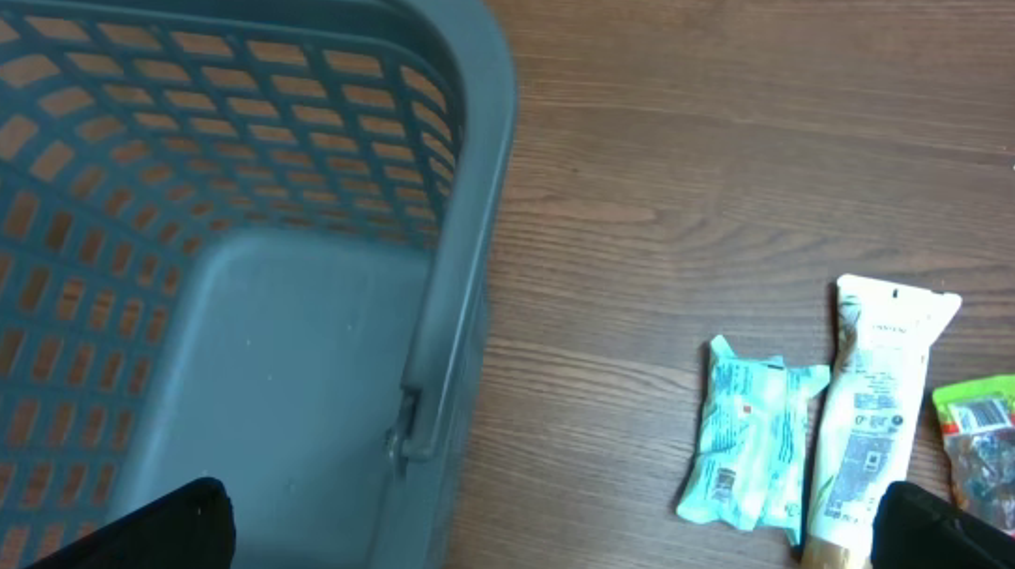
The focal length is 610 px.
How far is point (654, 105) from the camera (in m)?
0.506
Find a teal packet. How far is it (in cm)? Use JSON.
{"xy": [744, 485], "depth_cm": 39.8}
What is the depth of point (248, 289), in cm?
45.4
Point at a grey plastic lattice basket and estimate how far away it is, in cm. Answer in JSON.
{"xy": [229, 122], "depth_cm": 32.0}
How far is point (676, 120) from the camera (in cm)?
50.1
